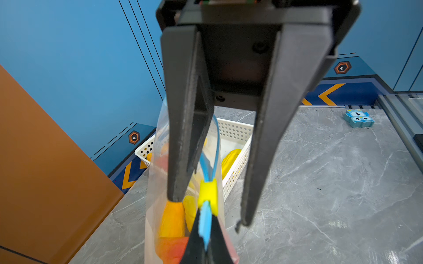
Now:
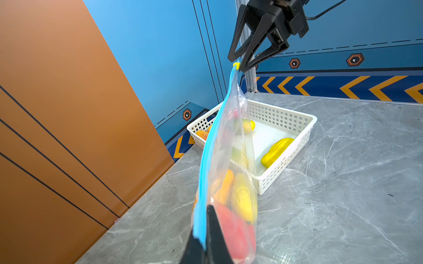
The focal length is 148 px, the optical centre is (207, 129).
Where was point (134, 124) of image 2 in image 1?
[60, 161]
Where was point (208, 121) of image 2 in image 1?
[160, 140]
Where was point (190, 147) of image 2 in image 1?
[143, 172]
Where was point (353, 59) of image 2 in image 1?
hidden
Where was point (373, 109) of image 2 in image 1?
[299, 113]
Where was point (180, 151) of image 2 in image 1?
[129, 180]
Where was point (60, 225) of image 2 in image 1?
out of view
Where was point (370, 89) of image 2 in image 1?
hidden
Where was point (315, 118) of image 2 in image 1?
hidden
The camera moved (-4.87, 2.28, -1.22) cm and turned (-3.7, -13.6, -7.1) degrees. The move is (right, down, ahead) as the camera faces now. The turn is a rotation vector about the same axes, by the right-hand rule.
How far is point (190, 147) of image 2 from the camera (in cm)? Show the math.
Match in image 1: (143, 172)
Lens distortion: small
With the camera's turn undone = (143, 172) rotated by (3.7, 13.6, 7.1) degrees = (178, 154)
Parallax in x = 178 − 190 = -12 px
Pixels from centre = 178 − 207 = -29 px
Depth = (focal length × move right − pixels from centre × move ahead) ÷ parallax = (148 × (-4.87) − (-29) × (-1.22)) ÷ (-12) = (-720.76 − 35.38) ÷ (-12) = -756.14 ÷ (-12) = 63.0 cm
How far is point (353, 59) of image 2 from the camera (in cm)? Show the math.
Match in image 1: hidden, so can't triangulate
Depth ≈ 53.1 cm
